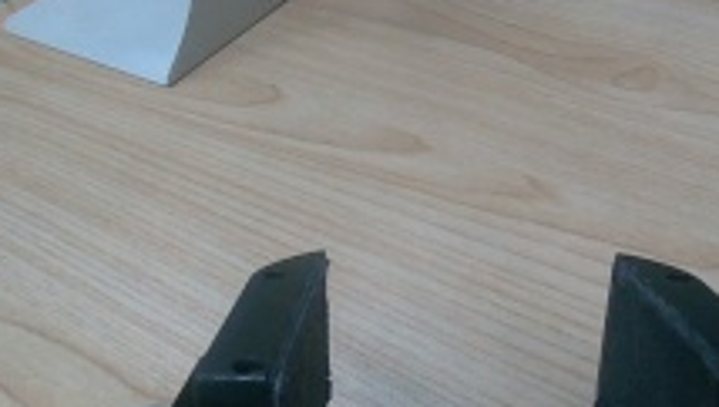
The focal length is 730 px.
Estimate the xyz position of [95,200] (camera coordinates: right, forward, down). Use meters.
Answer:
(-0.069, 0.197, 0.000)

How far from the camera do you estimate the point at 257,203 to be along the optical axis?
0.190 meters

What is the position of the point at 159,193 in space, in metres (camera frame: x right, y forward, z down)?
(-0.052, 0.197, -0.002)

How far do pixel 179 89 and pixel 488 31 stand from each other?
10.0 cm

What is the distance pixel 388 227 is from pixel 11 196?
4.05 inches

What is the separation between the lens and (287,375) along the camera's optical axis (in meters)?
0.073

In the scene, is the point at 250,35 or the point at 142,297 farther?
the point at 250,35

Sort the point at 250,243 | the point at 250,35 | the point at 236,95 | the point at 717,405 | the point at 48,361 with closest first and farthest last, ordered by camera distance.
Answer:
the point at 717,405 < the point at 48,361 < the point at 250,243 < the point at 236,95 < the point at 250,35

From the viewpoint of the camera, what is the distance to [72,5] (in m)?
0.278

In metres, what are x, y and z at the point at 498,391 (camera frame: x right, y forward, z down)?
(0.028, 0.142, 0.038)

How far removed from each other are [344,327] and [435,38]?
12.0cm

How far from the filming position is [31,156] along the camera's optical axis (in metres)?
0.214

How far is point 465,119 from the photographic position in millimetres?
210

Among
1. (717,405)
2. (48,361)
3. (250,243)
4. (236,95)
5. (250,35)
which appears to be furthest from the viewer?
(250,35)

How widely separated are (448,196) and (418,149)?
0.021 meters

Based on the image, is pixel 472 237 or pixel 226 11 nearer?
pixel 472 237

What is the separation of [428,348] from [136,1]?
0.185 meters

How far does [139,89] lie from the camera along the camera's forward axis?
235mm

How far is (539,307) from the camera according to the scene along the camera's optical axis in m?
0.157

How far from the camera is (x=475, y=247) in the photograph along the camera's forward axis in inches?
6.78

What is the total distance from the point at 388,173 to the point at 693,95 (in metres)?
0.092

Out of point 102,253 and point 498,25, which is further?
point 498,25

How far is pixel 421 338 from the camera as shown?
15.4cm
